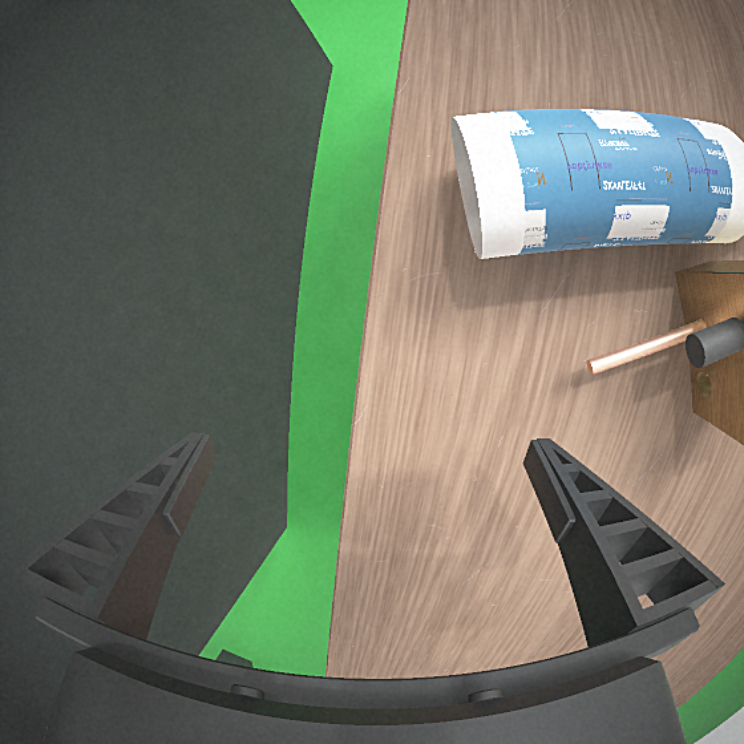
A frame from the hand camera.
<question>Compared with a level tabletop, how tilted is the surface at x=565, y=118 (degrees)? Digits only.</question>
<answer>37</answer>
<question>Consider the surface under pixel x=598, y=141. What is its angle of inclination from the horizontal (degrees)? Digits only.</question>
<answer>11</answer>
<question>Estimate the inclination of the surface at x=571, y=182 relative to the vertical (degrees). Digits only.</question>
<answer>72</answer>
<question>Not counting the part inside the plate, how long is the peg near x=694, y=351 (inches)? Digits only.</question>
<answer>1.1</answer>
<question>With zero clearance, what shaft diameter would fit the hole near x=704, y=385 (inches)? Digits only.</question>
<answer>0.5</answer>
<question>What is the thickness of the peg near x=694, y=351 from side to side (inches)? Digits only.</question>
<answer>0.6</answer>
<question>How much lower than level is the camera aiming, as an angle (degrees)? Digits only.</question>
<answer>72</answer>
